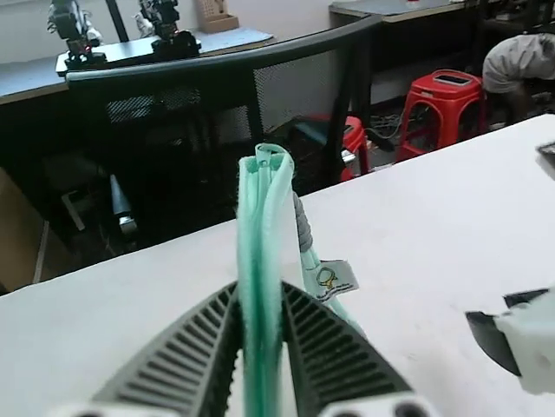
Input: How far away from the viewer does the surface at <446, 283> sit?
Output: 15.4 in
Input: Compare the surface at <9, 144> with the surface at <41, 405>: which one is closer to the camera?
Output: The surface at <41, 405>
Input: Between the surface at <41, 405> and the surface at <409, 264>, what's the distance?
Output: 15.0 in
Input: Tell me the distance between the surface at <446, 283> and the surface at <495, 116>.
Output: 61.8 in
